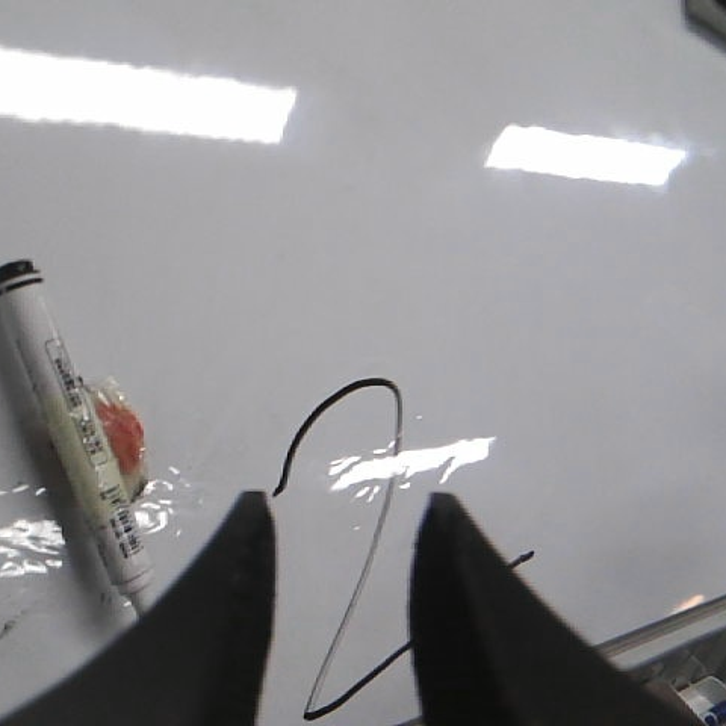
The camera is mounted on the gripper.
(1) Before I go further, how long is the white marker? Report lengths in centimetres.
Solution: 12.0 cm
